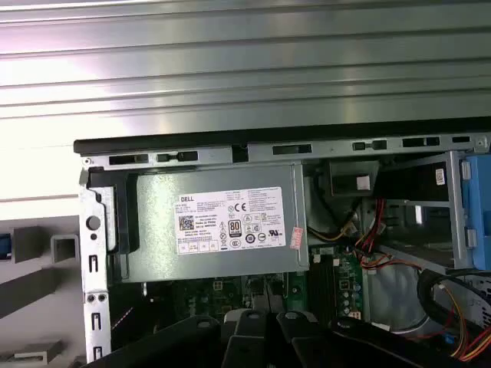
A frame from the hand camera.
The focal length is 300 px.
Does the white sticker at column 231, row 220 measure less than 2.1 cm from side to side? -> Nope
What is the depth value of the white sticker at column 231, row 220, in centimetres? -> Around 21.5 cm
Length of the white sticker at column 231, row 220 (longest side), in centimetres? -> Around 7.6 cm
